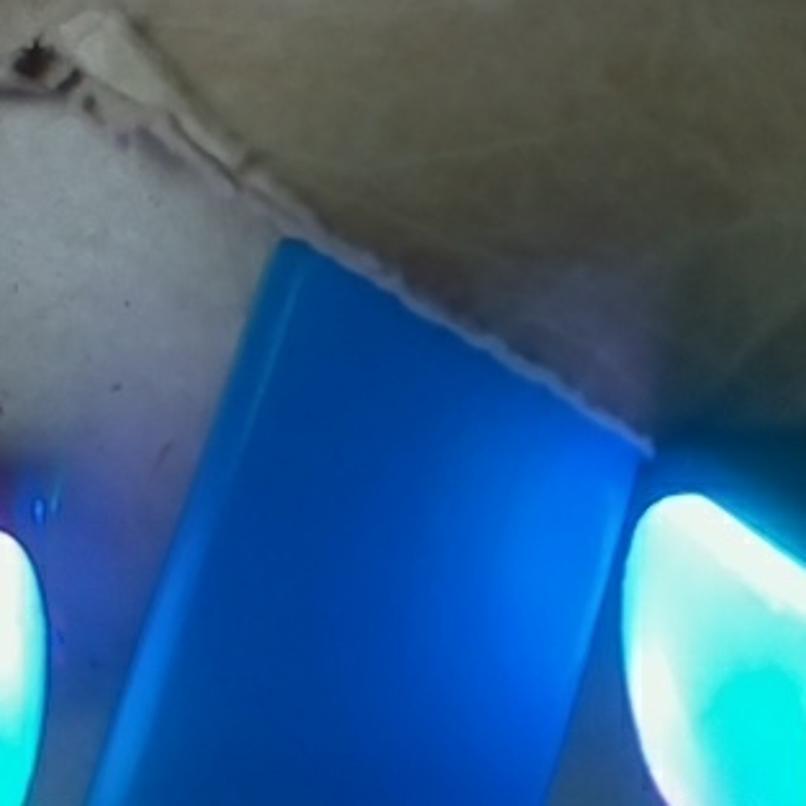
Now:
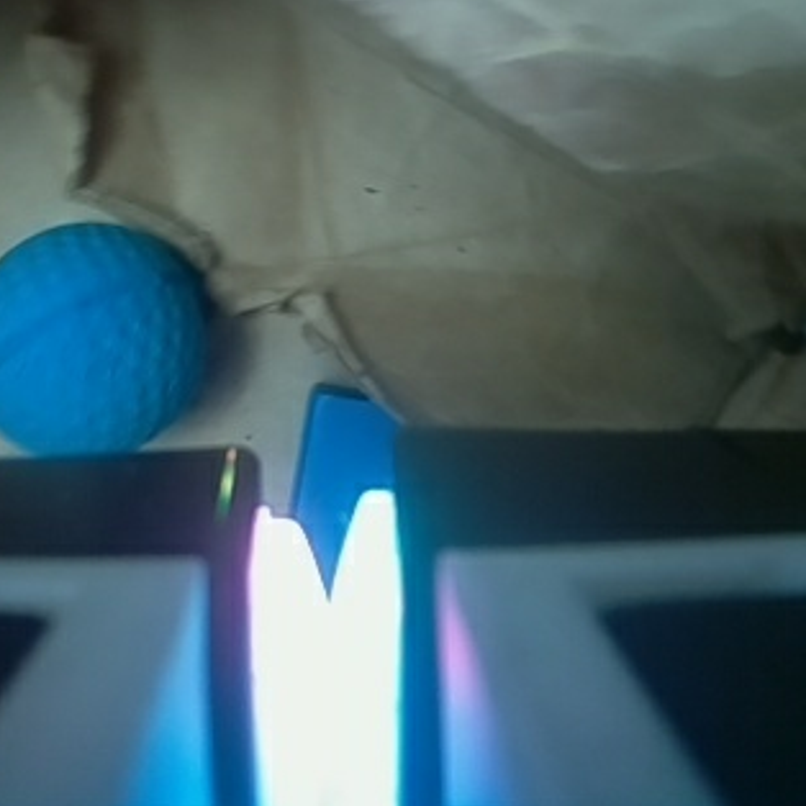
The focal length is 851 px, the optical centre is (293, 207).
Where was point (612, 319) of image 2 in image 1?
[748, 23]
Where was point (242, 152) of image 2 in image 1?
out of view
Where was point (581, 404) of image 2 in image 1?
[749, 190]
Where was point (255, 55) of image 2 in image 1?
out of view
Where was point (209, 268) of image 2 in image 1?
out of view
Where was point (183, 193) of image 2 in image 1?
out of view
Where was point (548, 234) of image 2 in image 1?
out of view
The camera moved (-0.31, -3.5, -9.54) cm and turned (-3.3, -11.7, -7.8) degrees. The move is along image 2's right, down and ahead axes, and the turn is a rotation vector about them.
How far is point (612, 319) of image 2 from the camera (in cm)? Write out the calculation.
Match in image 1: (748, 23)
Lens distortion: too large to triangulate
Depth ≈ 15.9 cm
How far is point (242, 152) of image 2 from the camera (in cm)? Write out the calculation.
Match in image 1: out of view, so can't triangulate
Depth ≈ 16.5 cm
